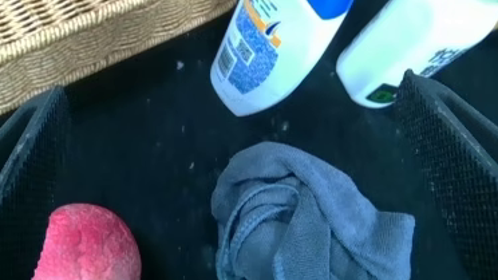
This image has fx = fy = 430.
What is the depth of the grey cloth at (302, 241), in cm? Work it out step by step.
Physical span ≈ 10.8 cm
Edge pixels: (220, 243), (412, 239)
Apparent span = √((412 - 220)² + (243 - 239)²) = 192 px
Depth = focal length × physical span / apparent span = 430 × 10.8 / 192 = 24.2 cm
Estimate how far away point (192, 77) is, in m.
0.33
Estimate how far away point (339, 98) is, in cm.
34.3
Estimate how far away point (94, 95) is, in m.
0.30
